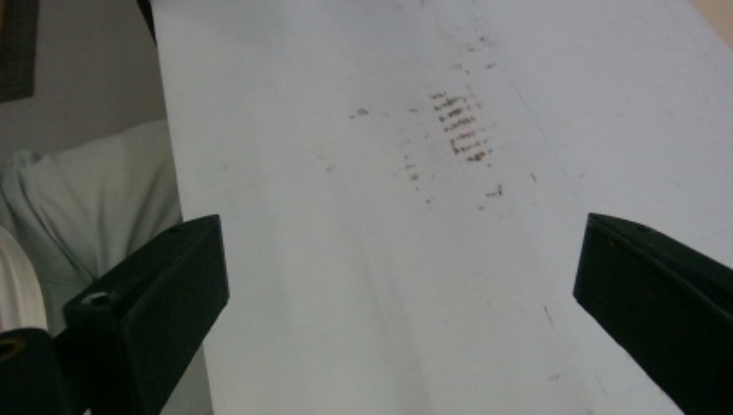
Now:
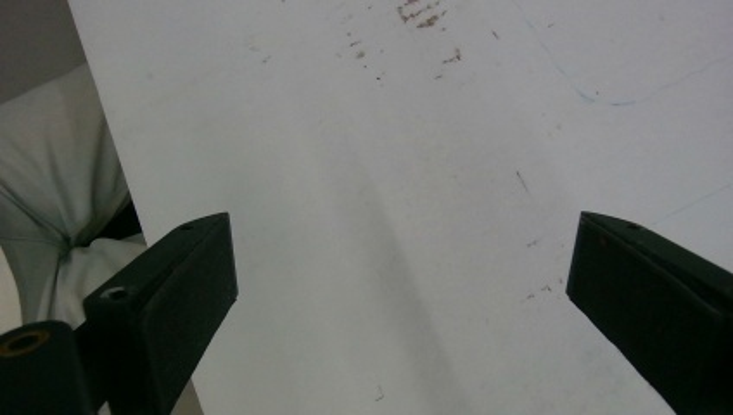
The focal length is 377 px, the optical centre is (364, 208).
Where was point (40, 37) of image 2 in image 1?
[92, 69]
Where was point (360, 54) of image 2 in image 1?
[414, 176]
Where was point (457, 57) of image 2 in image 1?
[499, 192]
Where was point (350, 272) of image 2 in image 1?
[385, 381]
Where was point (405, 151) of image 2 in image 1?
[446, 272]
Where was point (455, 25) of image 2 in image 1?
[499, 163]
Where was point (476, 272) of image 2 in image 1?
[501, 398]
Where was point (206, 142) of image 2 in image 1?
[267, 236]
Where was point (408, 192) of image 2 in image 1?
[445, 312]
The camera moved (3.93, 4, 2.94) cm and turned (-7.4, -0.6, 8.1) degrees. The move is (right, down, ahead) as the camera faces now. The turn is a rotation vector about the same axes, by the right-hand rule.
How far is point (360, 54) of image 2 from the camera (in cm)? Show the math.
Same point in image 1: (414, 176)
Lens distortion: small
Corrected for the turn = (414, 176) rotated by (7.4, 0.6, -8.1) degrees = (410, 119)
Parallax in y = 119 − 54 = 65 px
Pixels from centre = 119 − 208 = -89 px
Depth = (focal length × move down − pixels from centre × move ahead) ÷ parallax = (377 × 4 − (-89) × 2.94) ÷ 65 = (1508 − (-261.66)) ÷ 65 = 1769.66 ÷ 65 = 27.2 cm
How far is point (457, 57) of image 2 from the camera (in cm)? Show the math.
Same point in image 1: (499, 192)
Lens distortion: small
Corrected for the turn = (499, 192) rotated by (7.4, 0.6, -8.1) degrees = (499, 123)
Parallax in y = 123 − 57 = 66 px
Pixels from centre = 123 − 208 = -85 px
Depth = (focal length × move down − pixels from centre × move ahead) ÷ parallax = (377 × 4 − (-85) × 2.94) ÷ 66 = (1508 − (-249.9)) ÷ 66 = 1757.9 ÷ 66 = 26.6 cm
